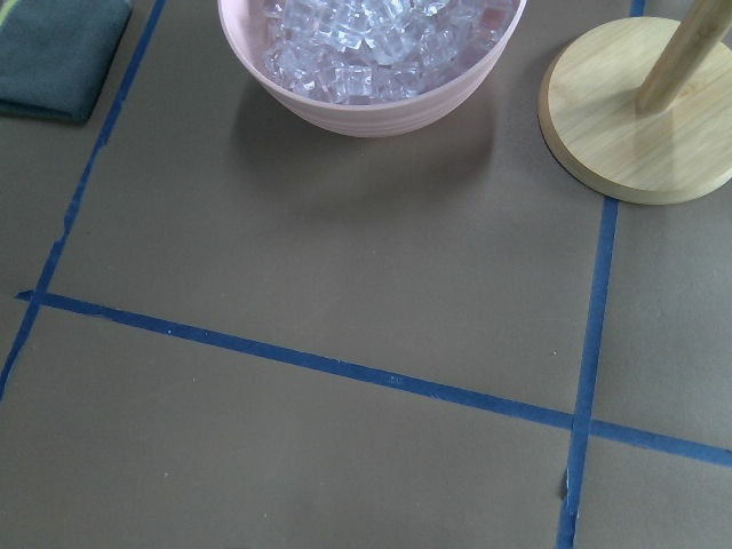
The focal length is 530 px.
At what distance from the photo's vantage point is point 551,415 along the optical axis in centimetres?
33.9

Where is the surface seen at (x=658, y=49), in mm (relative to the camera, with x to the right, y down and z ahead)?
(213, -164, 386)

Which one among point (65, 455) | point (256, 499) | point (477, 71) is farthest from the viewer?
point (65, 455)

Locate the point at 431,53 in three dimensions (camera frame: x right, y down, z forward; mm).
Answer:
(43, -147, 355)

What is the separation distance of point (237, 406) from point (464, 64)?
275 millimetres

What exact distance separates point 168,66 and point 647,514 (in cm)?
48.4

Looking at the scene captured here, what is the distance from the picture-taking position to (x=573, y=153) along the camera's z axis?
37.3 cm

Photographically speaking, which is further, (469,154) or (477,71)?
(469,154)

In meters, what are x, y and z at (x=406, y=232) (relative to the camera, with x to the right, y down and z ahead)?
(0.028, -0.029, 0.384)

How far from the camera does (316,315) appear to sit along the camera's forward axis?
0.37 meters

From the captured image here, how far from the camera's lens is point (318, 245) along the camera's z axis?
38.9 centimetres

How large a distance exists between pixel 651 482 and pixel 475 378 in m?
0.12

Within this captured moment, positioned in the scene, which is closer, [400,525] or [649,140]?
[400,525]

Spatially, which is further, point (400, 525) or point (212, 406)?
point (212, 406)

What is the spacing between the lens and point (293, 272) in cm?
38.5

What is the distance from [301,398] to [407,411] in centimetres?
7.3

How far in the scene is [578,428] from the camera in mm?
335

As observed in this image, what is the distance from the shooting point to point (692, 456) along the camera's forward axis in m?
0.32

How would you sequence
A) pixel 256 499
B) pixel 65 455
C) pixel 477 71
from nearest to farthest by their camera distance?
pixel 477 71 < pixel 256 499 < pixel 65 455

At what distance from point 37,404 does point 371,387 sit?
0.24m

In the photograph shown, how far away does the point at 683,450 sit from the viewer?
0.33 m

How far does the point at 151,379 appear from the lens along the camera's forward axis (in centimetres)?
37.5

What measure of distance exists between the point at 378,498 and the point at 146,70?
38.9 cm
